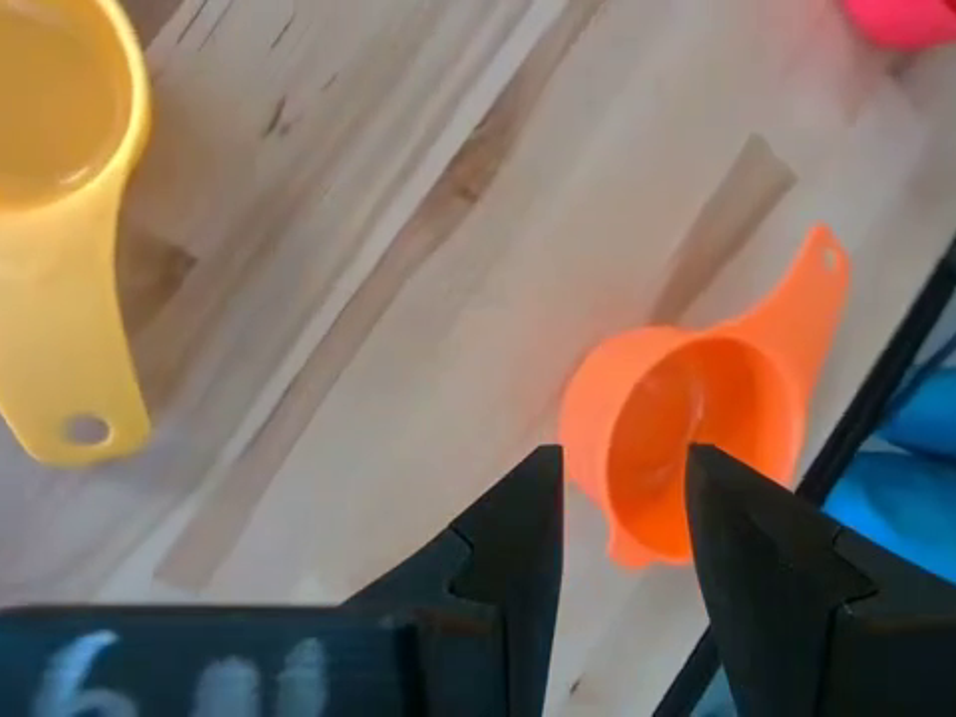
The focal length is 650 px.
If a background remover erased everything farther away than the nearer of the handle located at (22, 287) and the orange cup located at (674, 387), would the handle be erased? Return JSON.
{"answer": "no"}
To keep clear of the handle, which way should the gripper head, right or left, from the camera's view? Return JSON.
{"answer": "right"}
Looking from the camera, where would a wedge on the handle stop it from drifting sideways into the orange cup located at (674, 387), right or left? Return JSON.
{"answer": "right"}
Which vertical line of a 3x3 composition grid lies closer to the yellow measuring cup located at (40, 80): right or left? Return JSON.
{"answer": "left"}
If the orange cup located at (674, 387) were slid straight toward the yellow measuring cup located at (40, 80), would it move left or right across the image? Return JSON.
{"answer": "left"}
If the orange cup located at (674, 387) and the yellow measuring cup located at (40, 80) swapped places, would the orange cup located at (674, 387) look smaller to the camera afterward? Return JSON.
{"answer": "no"}
